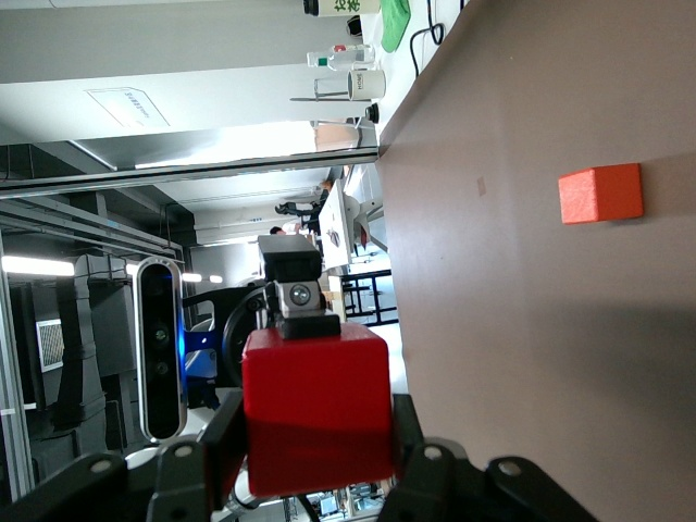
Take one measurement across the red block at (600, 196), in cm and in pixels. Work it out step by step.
Real size ≈ 4.8 cm
Edge pixels: (598, 168), (603, 219)
Size in pixels = √((603 − 598)² + (219 − 168)²) = 51 px
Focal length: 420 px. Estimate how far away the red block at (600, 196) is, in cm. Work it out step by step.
Depth = focal length × real size ÷ size in pixels = 420 × 4.8 ÷ 51 = 39.5 cm
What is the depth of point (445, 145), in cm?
83.8
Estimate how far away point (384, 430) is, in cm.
14.4
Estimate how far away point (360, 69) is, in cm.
132.4
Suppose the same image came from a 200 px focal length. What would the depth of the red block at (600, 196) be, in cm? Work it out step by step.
Depth = focal length × real size ÷ size in pixels = 200 × 4.8 ÷ 51 = 18.8 cm
